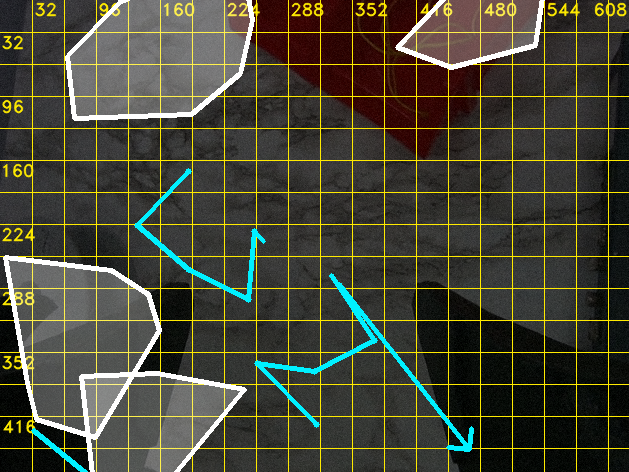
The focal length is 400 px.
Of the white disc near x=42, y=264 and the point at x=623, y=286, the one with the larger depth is the white disc near x=42, y=264.
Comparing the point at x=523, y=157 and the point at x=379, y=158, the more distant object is the point at x=379, y=158.
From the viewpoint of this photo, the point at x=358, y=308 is 349 mm away.
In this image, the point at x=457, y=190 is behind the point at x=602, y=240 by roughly 63 mm.
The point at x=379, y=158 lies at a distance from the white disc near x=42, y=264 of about 378 mm.
